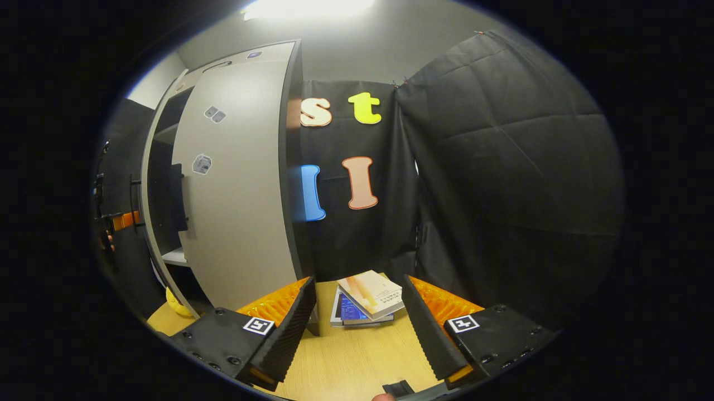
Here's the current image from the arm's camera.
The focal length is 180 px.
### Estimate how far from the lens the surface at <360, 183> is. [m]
It's about 0.923 m away.

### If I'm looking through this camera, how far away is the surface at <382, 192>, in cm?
98.3 cm.

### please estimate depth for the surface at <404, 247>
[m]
It's roughly 1.059 m from the lens.

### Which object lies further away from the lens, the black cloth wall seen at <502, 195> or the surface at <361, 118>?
Probably the surface at <361, 118>.

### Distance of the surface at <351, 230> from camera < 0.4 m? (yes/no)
No

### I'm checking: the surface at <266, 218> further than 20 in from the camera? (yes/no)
No

